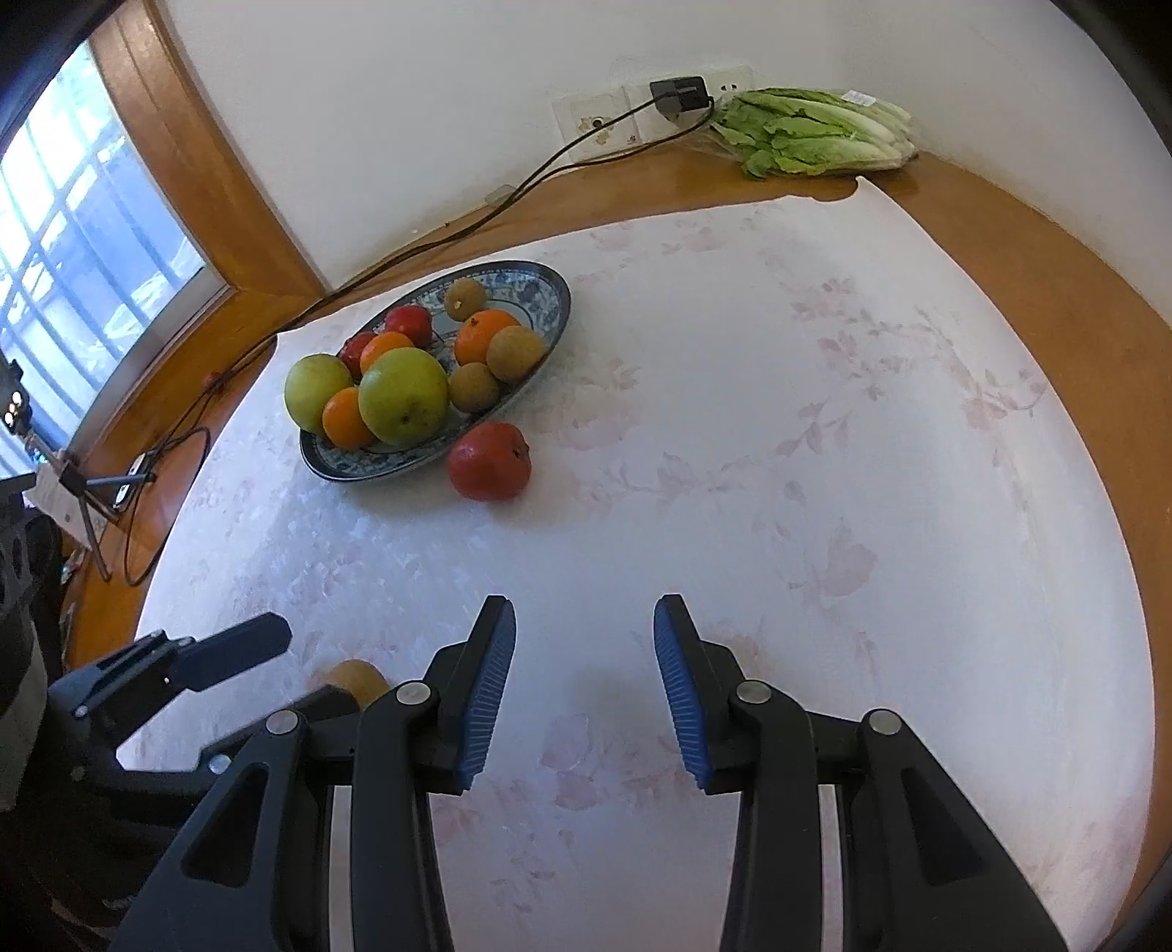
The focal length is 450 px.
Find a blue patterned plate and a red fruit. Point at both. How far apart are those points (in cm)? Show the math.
Blue patterned plate: at (527, 288), depth ≈ 25.2 cm
Red fruit: at (490, 467), depth ≈ 16.2 cm
Difference in the image plane ≈ 11.4 cm
Depth difference = 25.2 - 16.2 = 9.0 cm
Straight-line distance = sqrt(difference in the image plane^2 + depth difference^2) = sqrt(11.4^2 + 9.0^2) = 14.5 cm
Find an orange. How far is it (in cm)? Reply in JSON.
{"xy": [474, 338], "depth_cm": 20.0}
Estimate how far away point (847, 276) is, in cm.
19.5
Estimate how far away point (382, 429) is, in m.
0.189
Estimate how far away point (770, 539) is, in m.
0.139
